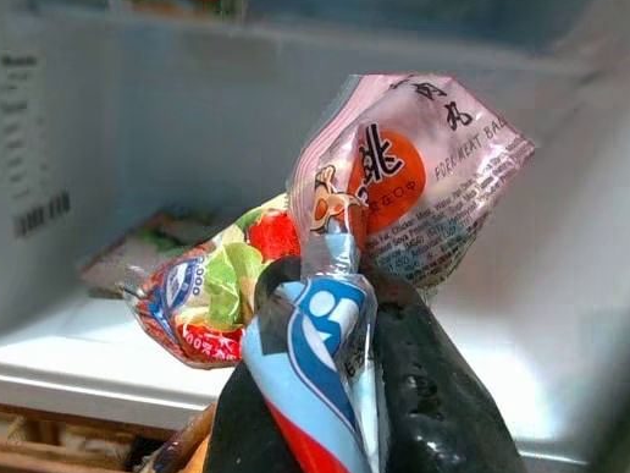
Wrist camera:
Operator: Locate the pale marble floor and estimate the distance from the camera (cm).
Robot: I can't spot any pale marble floor.
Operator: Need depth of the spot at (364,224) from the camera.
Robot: ~9.1 cm
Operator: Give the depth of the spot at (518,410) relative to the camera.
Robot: ~30.1 cm
